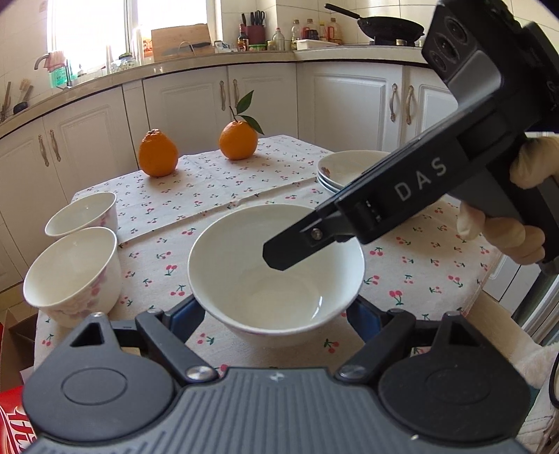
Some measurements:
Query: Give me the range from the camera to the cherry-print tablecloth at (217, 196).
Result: approximately 382 mm
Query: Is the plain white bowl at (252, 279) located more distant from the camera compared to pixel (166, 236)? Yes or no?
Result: no
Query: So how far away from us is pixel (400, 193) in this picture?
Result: approximately 75 mm
